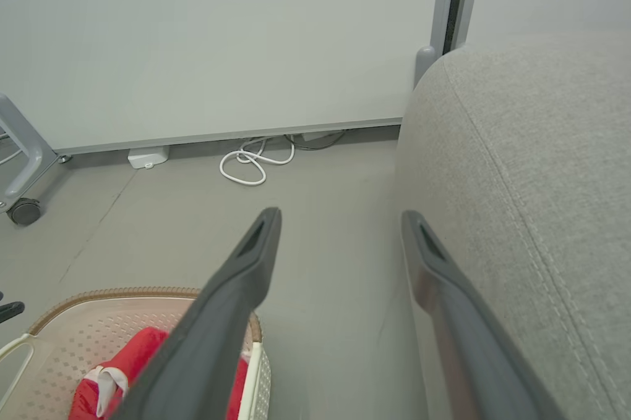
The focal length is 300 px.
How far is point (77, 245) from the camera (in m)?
0.619
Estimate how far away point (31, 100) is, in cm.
64.1
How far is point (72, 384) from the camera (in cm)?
38.3
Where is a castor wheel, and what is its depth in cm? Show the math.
Position in the image: (25, 212)
Opposite edges: (13, 222), (37, 201)
Size in the image = sqrt((37 - 13)^2 + (222 - 201)^2) = 32 px
Physical size: about 6.9 cm
Depth = focal length * physical size / size in the image = 300 * 6.9 / 32 = 64.7 cm
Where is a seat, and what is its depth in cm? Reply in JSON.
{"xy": [599, 168], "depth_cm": 17.4}
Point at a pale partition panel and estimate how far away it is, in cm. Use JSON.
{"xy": [197, 56], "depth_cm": 60.0}
